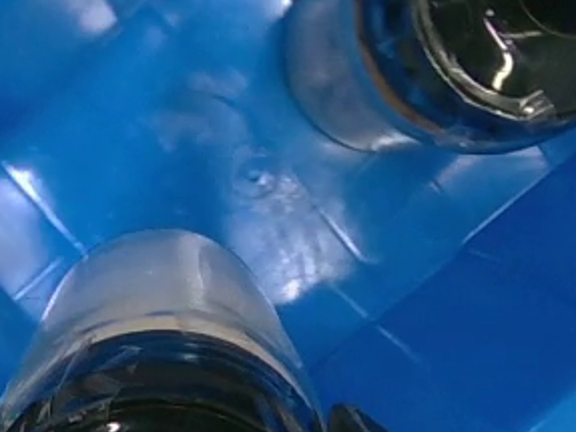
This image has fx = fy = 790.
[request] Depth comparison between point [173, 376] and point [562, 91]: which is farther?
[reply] point [562, 91]
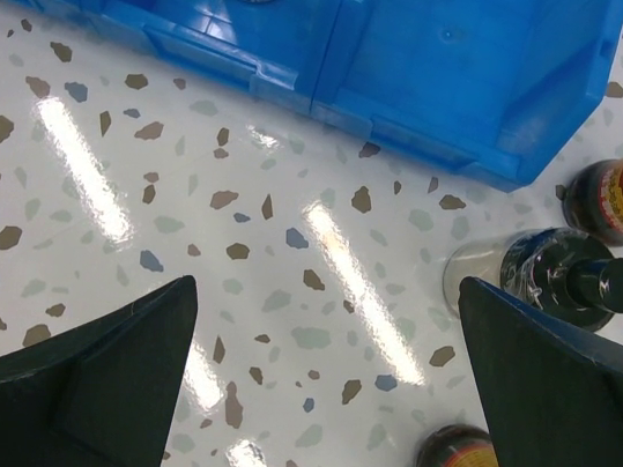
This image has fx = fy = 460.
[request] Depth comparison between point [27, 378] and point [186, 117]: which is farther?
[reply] point [186, 117]
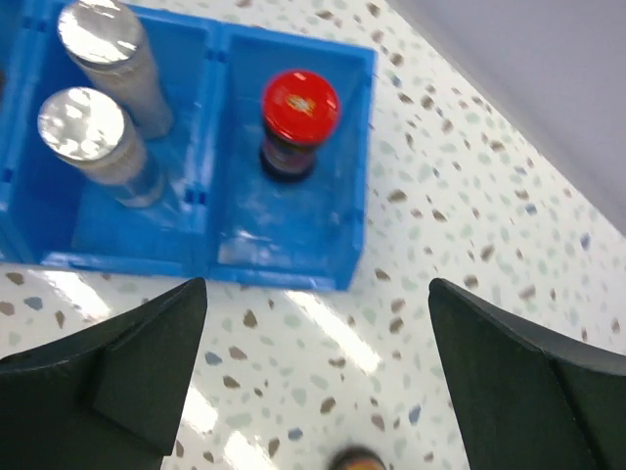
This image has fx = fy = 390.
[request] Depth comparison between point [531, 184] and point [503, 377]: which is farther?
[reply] point [531, 184]
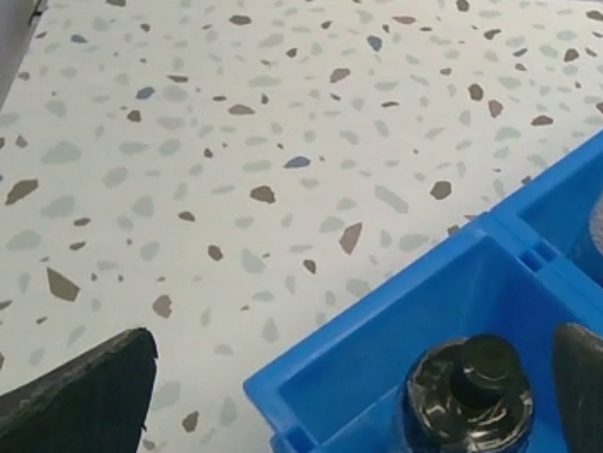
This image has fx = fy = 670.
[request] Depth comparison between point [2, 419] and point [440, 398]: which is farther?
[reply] point [440, 398]
